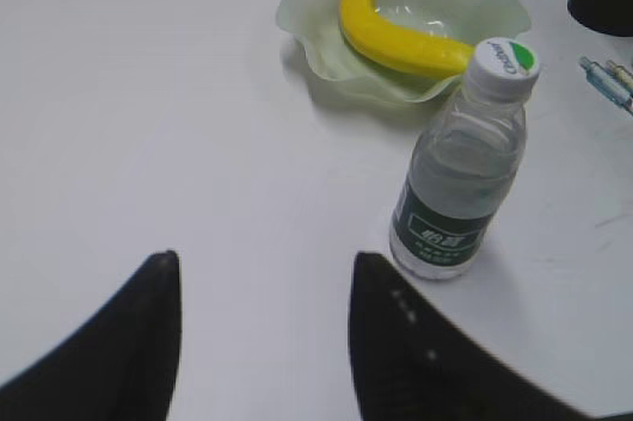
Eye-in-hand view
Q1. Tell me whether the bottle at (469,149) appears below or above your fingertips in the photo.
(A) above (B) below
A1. A

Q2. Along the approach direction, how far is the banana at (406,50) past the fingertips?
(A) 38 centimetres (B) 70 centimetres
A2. A

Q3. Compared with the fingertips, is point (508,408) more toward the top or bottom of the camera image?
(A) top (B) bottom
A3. B

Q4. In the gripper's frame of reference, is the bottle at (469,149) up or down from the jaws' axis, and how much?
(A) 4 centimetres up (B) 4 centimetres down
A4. B

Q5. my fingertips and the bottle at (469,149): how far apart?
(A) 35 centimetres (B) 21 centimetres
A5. B

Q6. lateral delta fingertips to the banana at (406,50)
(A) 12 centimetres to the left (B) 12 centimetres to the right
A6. B

